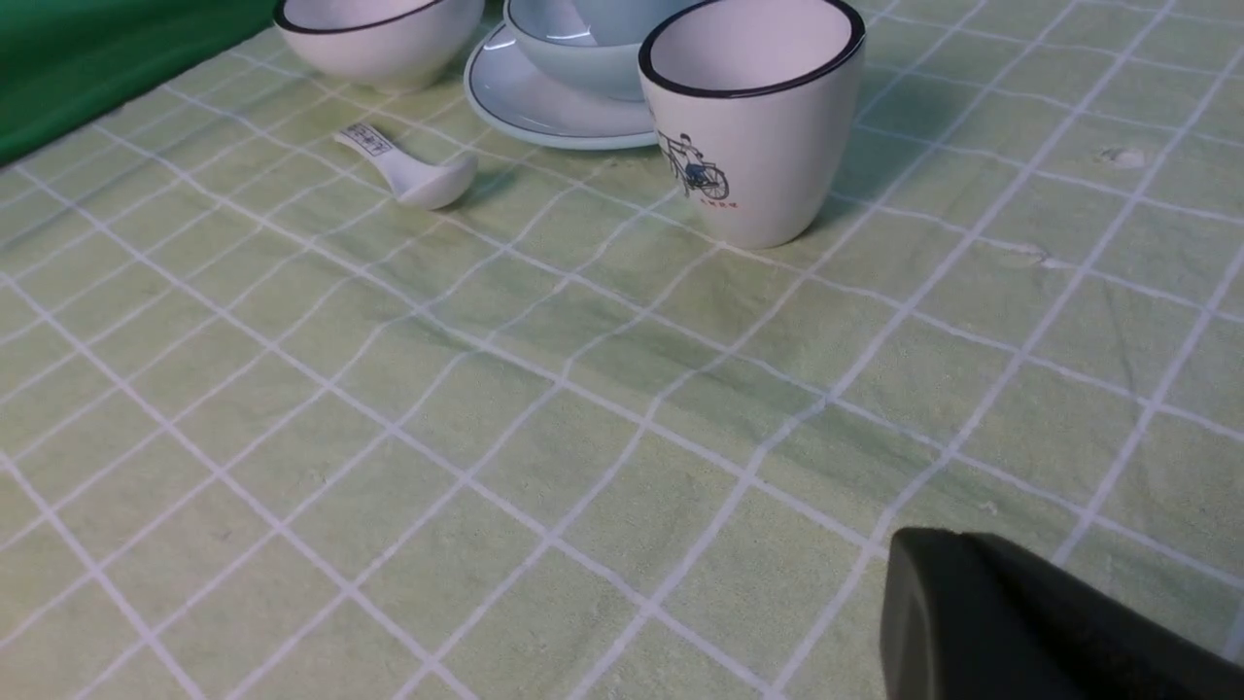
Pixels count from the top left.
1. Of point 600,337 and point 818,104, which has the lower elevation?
Point 600,337.
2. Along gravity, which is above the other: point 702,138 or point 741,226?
Point 702,138.
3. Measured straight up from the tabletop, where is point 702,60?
About 2.3 inches.
